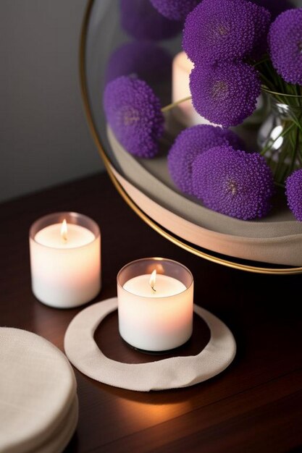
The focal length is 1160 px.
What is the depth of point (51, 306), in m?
1.002
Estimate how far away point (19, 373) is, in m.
0.858
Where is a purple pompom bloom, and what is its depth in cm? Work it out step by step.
Position in the image: (134, 115)
Edge pixels: (119, 77), (151, 157)
Apparent size = sqrt((151 - 119)^2 + (157 - 77)^2) = 86 px
True size: about 7.6 cm
Depth = focal length * true size / apparent size = 1160 * 7.6 / 86 = 102.5 cm
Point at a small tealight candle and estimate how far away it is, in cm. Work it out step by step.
Position in the image: (65, 259)
Edge pixels: (64, 212), (66, 307)
Apparent size = sqrt((66 - 64)^2 + (307 - 212)^2) = 95 px
True size: about 8.2 cm
Depth = focal length * true size / apparent size = 1160 * 8.2 / 95 = 100.1 cm
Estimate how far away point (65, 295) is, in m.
0.996
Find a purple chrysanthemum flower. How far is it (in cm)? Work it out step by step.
Position in the image: (233, 182)
Edge pixels: (193, 163), (269, 200)
Apparent size = sqrt((269 - 193)^2 + (200 - 163)^2) = 85 px
True size: about 6.9 cm
Depth = focal length * true size / apparent size = 1160 * 6.9 / 85 = 94.2 cm
